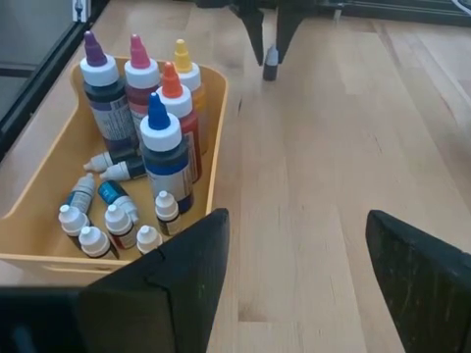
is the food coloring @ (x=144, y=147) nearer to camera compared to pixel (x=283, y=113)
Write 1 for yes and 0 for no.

1

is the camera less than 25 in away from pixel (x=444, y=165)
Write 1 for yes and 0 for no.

1

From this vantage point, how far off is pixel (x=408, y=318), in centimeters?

7.5

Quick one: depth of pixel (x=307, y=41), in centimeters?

50.2

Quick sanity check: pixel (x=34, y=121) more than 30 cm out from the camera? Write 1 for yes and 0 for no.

1

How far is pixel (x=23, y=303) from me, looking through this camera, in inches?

1.5

